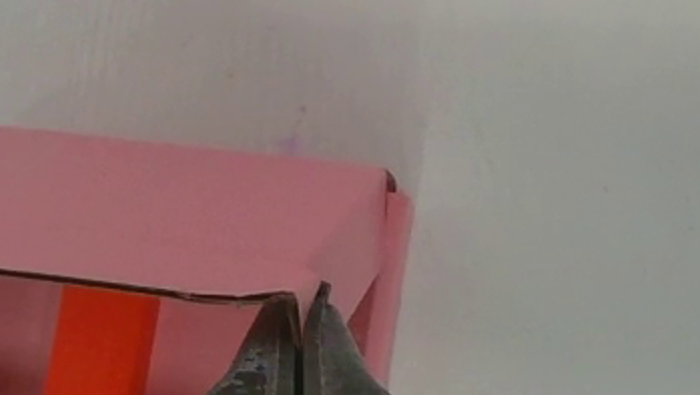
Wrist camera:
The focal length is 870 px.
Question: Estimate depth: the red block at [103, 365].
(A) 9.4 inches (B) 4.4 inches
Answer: (A)

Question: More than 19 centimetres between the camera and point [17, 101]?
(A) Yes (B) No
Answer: (A)

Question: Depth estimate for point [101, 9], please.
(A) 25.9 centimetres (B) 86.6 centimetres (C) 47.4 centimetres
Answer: (A)

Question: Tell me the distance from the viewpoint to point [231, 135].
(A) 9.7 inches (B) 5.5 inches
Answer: (A)

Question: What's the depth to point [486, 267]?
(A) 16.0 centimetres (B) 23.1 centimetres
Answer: (B)

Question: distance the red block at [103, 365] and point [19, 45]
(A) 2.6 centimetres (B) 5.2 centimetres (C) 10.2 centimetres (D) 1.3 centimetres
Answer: (C)

